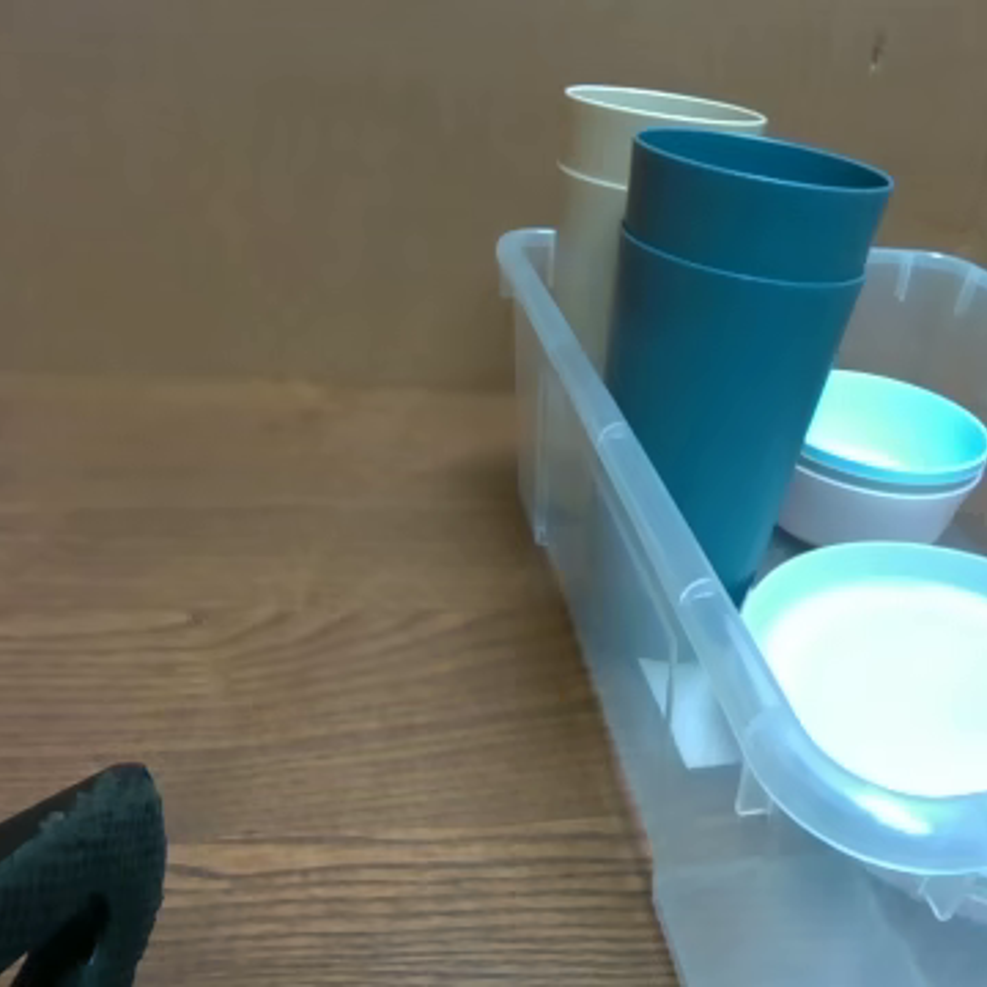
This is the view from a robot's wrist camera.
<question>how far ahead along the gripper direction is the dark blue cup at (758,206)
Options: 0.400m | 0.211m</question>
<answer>0.211m</answer>
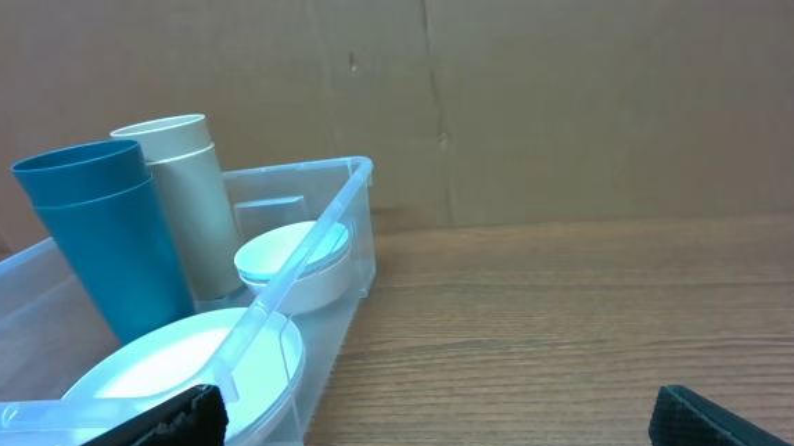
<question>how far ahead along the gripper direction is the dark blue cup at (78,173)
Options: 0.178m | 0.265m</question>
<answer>0.265m</answer>
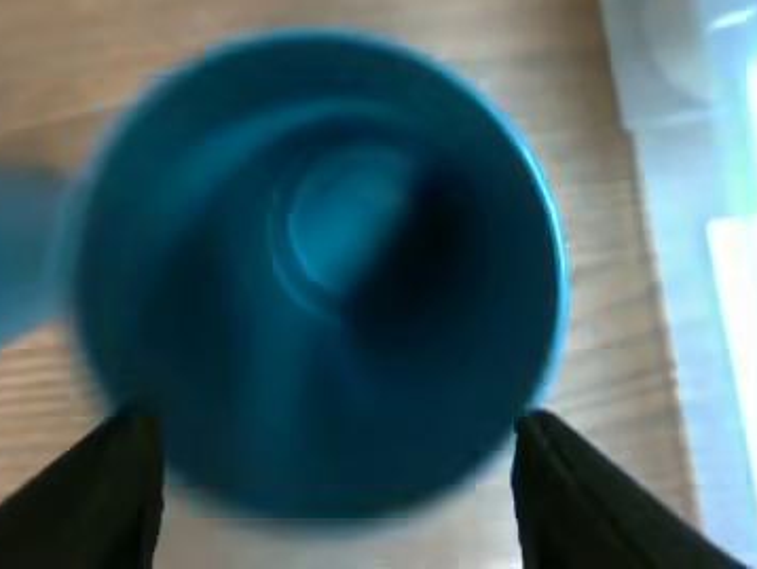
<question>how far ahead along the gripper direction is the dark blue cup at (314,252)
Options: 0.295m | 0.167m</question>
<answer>0.167m</answer>
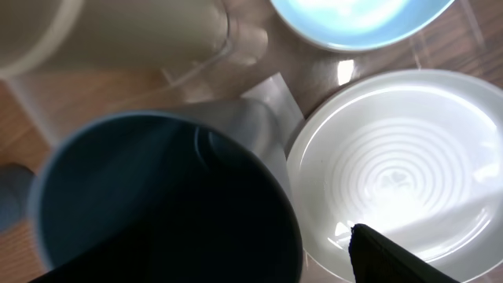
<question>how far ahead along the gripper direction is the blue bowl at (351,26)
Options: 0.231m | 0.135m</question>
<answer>0.135m</answer>
